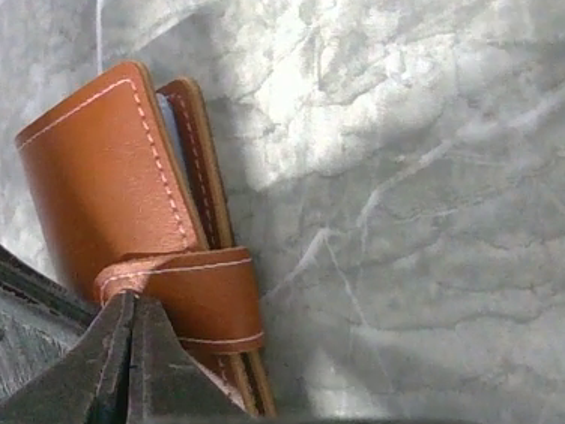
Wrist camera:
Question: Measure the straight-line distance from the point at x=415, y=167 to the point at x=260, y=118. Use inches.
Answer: 1.4in

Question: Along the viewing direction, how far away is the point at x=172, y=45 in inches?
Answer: 6.0in

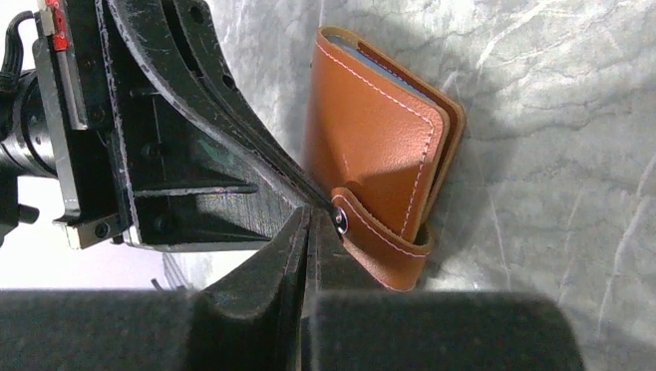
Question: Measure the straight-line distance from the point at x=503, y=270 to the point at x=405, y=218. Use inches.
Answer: 1.2in

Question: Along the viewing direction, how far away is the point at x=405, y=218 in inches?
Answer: 5.2in

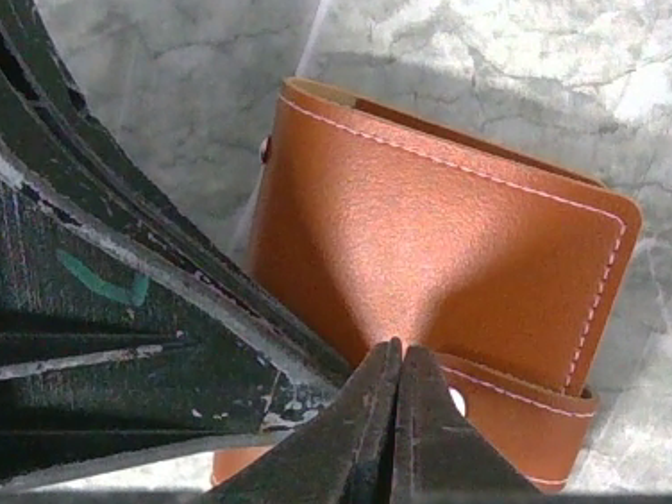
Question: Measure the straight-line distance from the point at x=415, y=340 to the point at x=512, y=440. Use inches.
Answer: 1.1in

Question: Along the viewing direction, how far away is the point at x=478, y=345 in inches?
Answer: 6.0in

